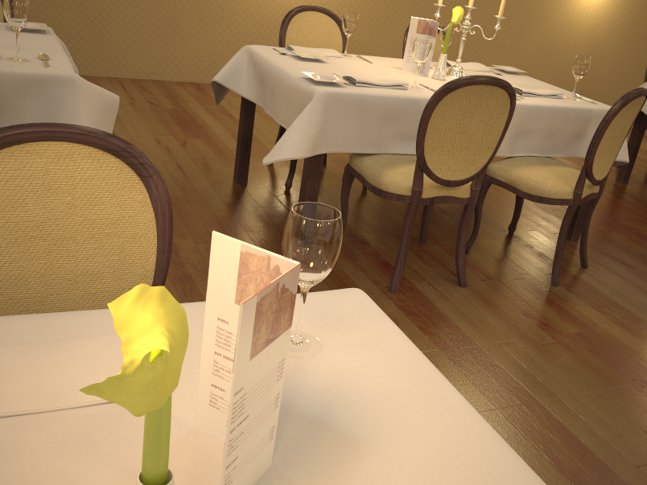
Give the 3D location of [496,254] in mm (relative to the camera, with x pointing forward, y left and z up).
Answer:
(3608, -884, -61)

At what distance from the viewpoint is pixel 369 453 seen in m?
0.91

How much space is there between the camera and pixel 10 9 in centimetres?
252

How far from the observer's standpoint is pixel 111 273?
1412 mm

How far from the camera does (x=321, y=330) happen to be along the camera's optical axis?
1178 mm

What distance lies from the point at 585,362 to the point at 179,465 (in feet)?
7.32

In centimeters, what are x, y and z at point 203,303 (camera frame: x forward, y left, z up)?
(121, 20, -10)

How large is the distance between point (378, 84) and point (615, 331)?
58.6 inches

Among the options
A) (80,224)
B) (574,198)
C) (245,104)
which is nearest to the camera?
(80,224)

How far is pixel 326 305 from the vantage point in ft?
4.14

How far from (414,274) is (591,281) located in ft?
3.08

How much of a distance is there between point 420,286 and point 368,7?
13.6 feet

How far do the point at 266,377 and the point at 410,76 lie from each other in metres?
3.05

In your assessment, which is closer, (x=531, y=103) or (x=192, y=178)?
(x=531, y=103)

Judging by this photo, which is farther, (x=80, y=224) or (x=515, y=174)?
(x=515, y=174)

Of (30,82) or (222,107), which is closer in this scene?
(30,82)

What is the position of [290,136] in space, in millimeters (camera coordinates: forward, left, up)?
(2889, 131, 429)

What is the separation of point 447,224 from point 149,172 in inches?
106

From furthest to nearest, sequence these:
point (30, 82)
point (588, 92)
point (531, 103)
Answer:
point (588, 92) → point (531, 103) → point (30, 82)

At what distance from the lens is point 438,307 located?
298cm

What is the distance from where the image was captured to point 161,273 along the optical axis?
145 cm

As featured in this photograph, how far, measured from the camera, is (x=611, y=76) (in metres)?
8.06

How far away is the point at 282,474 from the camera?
858 mm
